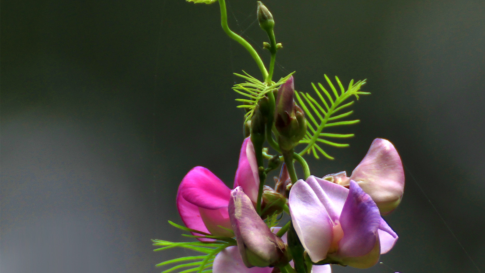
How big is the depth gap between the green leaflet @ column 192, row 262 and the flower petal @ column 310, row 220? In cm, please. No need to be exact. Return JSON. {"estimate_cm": 4}
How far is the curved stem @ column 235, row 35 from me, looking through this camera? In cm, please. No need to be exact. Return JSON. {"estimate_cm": 25}
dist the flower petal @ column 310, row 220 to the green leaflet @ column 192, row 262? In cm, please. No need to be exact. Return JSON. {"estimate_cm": 6}
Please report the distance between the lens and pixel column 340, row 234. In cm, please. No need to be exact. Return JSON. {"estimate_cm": 23}
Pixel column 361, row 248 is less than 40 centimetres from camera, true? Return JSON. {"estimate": true}
